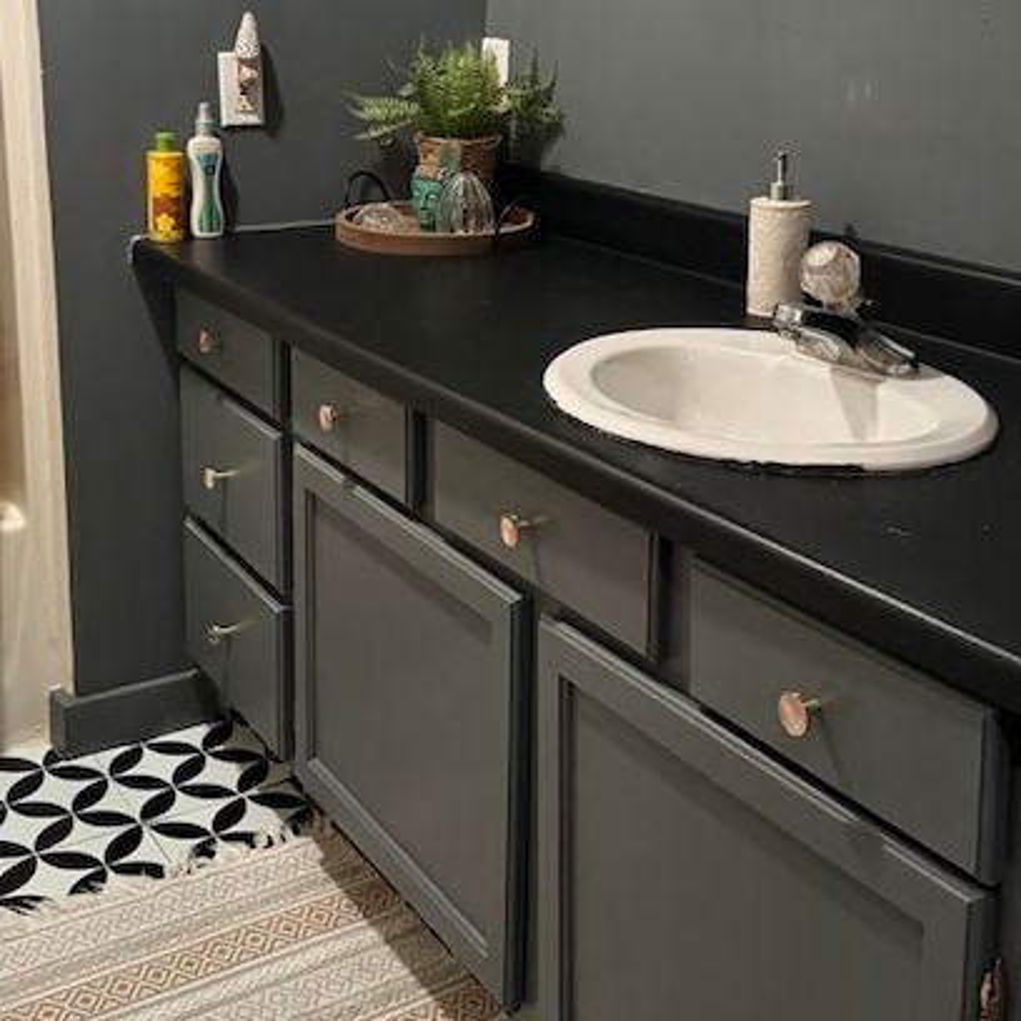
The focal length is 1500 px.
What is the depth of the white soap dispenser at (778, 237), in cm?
185.4
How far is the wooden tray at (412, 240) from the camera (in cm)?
227.7
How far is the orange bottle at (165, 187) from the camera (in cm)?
234.0
